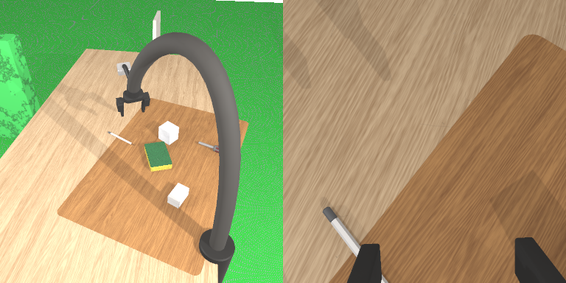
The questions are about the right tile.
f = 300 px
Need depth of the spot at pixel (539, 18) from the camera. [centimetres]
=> Approx. 35.6 cm
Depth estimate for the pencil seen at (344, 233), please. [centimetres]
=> Approx. 25.1 cm
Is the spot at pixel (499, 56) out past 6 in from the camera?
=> Yes
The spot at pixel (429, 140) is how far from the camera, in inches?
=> Approx. 11.5 in
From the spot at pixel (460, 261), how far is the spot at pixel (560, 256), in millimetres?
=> Approx. 87 mm
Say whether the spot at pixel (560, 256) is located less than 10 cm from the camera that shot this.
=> No
